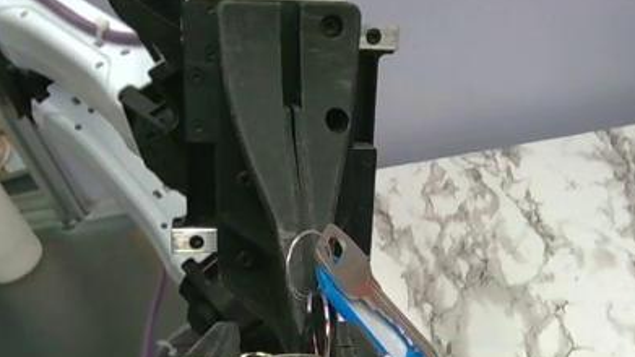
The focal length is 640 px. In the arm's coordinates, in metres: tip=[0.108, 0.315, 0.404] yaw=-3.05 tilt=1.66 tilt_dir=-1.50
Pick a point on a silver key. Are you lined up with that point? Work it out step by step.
Silver key: pixel (343, 257)
Spot straight below the gripper: below the picture
Offset right in the picture: about 0.013 m
Offset up in the picture: about 0.040 m
Picture right, in the arm's axes = (cos(yaw), sin(yaw)) = (cos(-3.05), sin(-3.05)) = (-0.996, -0.091)
Picture up, in the arm's axes = (-sin(yaw), cos(yaw)) = (0.091, -0.996)
Move = offset right * picture right + offset up * picture up = 0.013 * (-0.996, -0.091) + 0.040 * (0.091, -0.996) = (-0.009, -0.041) m
New position = tip + move = (0.108, 0.315) + (-0.009, -0.041) = (0.099, 0.274) m
Length of the move = sqrt((-0.009)^2 + (-0.041)^2) = 0.042 m
Lined up (within 0.02 m)? 0.042 >= 0.02, so no
